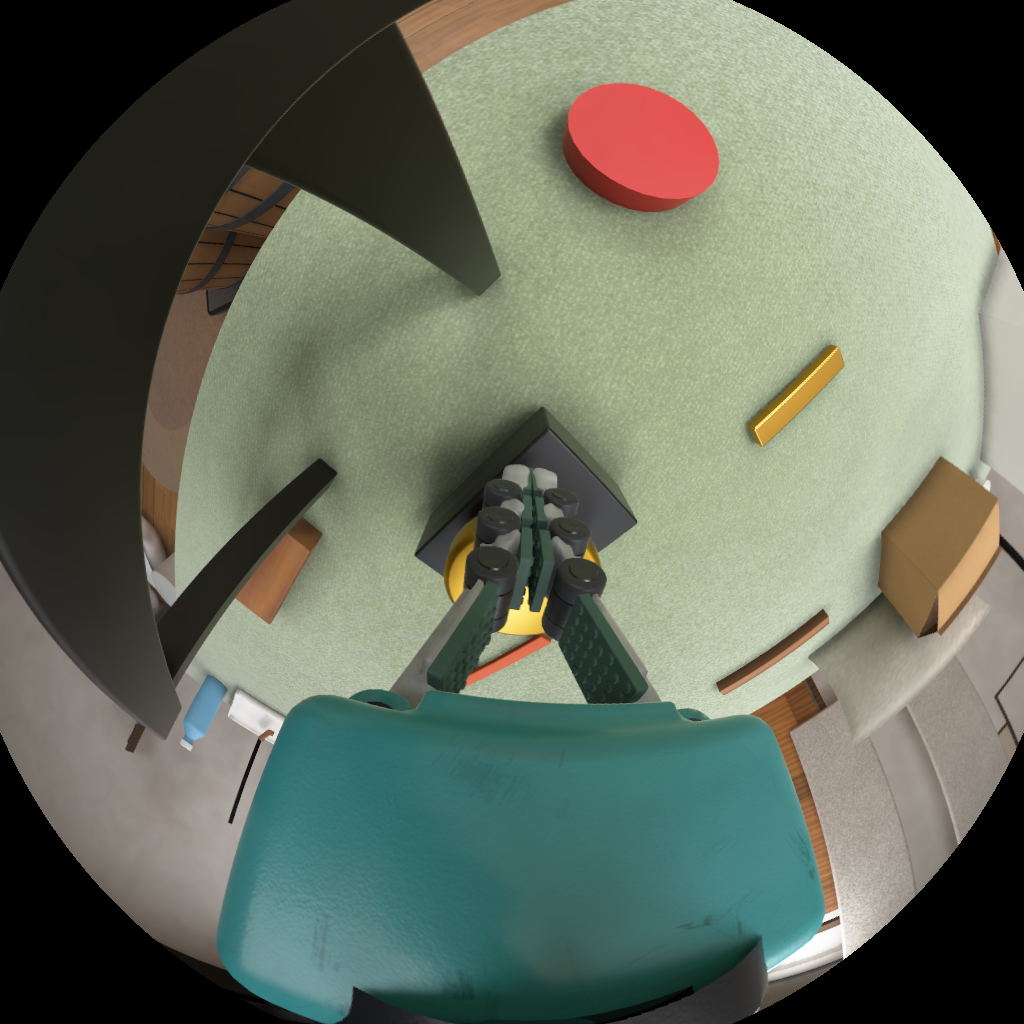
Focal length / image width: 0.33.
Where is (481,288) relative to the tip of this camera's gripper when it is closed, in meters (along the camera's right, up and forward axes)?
(-0.025, 0.130, 0.020)

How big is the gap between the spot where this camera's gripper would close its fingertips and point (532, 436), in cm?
6.0

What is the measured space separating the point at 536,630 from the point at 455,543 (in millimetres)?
78

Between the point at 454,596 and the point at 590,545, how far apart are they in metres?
0.082

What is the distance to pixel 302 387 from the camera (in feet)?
0.715

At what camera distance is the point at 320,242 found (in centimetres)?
15.9

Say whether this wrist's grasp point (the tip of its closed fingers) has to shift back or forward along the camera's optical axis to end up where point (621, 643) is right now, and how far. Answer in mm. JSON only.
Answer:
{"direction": "back", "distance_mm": 77}

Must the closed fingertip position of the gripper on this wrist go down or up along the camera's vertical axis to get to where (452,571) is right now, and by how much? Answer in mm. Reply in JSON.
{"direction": "down", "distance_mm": 36}

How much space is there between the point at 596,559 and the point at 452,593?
0.083 m

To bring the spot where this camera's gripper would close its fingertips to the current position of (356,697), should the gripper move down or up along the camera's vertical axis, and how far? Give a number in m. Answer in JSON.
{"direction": "down", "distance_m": 0.037}

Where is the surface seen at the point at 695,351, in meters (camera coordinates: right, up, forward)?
(0.134, 0.117, 0.200)

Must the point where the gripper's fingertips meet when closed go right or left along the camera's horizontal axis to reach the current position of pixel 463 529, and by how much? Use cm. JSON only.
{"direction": "left", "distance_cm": 3.3}

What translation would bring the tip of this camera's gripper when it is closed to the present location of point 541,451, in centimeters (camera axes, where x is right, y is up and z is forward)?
(1.0, 3.1, 3.9)

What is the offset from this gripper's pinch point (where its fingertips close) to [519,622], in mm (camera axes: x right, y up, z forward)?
(-2, -71, 49)

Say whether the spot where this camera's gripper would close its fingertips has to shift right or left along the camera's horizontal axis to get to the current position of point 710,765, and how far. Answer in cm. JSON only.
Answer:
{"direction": "right", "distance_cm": 2.2}

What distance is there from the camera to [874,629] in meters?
0.328

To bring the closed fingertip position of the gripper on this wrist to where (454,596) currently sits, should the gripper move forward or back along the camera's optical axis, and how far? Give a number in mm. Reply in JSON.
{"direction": "forward", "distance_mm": 38}

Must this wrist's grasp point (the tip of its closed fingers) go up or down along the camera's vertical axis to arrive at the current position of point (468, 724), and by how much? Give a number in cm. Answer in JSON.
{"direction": "down", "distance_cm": 3.3}

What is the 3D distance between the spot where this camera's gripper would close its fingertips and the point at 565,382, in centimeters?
11.5

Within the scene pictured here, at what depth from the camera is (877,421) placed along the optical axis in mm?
203
